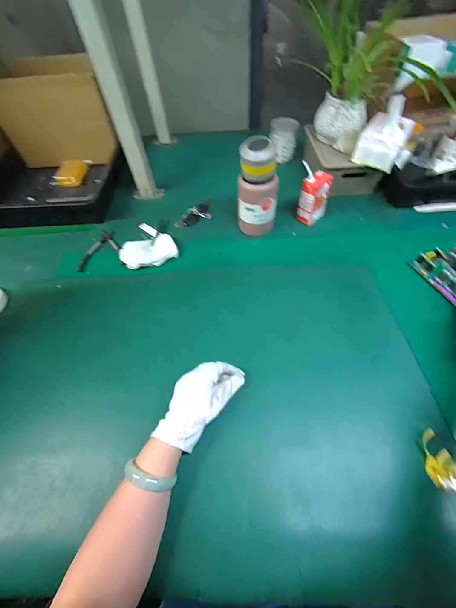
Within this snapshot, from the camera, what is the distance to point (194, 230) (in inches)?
26.67

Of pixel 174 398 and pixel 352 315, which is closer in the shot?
pixel 174 398

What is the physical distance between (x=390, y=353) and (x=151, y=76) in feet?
3.30

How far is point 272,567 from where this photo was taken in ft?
1.03

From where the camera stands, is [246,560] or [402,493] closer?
[246,560]

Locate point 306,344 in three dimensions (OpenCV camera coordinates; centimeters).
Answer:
(15.5, 8.0, 50.8)

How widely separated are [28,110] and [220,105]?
64.4cm

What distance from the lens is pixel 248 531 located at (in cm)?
33.6

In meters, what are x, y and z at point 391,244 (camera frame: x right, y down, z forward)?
(0.391, -0.142, 0.613)

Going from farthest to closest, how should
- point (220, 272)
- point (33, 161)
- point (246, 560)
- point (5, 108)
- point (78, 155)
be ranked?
point (78, 155), point (33, 161), point (5, 108), point (220, 272), point (246, 560)

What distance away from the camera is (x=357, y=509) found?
1.145 ft

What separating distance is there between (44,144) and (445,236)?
1291 millimetres

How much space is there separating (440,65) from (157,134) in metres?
0.87

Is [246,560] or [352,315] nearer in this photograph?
[246,560]

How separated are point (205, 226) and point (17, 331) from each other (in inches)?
18.92

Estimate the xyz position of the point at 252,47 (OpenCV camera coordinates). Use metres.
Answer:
(0.082, -0.845, 0.845)

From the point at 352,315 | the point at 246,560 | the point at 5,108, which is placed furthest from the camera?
the point at 5,108

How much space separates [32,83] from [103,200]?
0.50m

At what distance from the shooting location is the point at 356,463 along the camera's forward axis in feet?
1.22

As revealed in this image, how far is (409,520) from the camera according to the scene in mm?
345

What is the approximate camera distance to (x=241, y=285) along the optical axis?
57.2 cm

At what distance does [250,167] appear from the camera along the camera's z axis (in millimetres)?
531

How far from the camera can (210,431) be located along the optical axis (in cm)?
39.8
